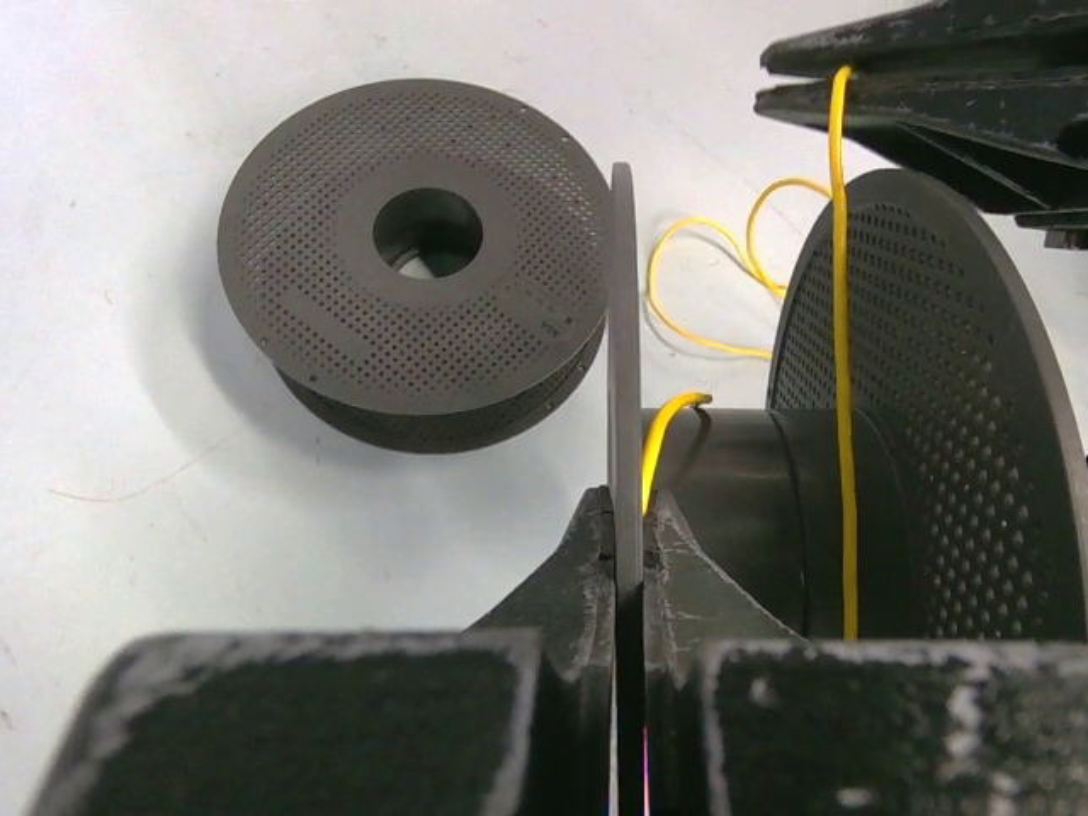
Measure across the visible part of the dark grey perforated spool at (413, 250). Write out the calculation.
Actual size ≈ 20.2 cm
Opposite edges: (413, 80), (413, 449)
Size in pixels = 449 - 80 = 369 px
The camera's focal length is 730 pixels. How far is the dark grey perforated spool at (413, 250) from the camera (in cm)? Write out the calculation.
Distance = focal length × actual size / size in pixels = 730 × 20.2 / 369 = 40.0 cm
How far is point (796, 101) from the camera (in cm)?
17.9
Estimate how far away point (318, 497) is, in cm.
38.0
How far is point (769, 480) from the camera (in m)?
0.165
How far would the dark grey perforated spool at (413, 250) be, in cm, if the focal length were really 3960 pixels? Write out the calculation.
Distance = focal length × actual size / size in pixels = 3960 × 20.2 / 369 = 216.8 cm
